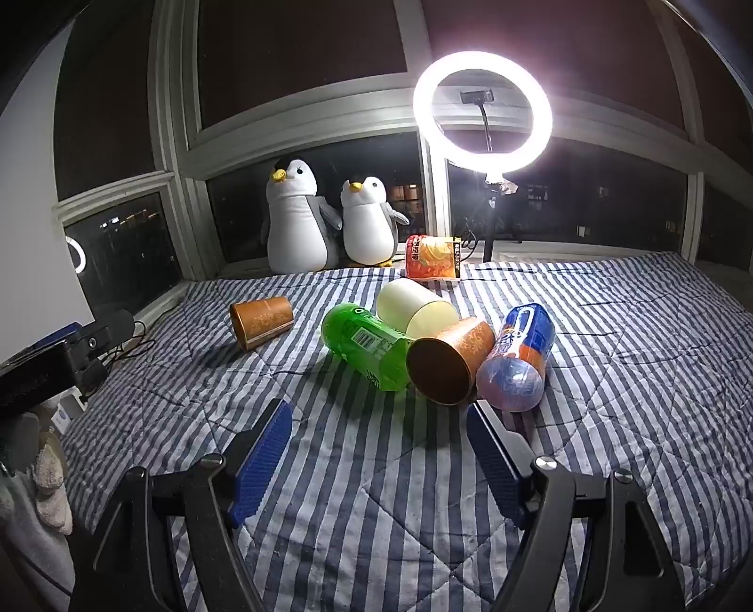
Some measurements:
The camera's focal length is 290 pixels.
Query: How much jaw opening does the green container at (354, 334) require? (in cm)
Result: 5.8
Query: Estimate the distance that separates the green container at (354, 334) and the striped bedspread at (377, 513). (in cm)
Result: 18.5
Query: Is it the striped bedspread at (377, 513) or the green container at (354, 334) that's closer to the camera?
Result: striped bedspread
